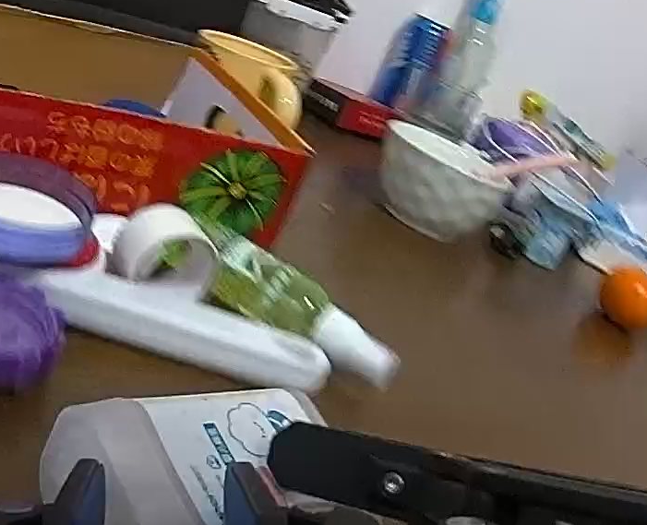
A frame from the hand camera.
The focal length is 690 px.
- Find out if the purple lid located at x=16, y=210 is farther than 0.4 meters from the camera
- no
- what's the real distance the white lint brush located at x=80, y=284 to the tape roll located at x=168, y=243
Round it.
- 0.05 meters
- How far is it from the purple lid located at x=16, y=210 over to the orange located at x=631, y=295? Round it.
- 0.55 meters
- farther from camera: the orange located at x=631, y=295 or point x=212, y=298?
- the orange located at x=631, y=295
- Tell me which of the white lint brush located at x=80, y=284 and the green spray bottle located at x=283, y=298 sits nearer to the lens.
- the white lint brush
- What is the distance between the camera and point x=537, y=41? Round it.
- 0.98 meters
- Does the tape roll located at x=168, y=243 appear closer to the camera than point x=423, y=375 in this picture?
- yes
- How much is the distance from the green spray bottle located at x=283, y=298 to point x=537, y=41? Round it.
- 0.82 meters
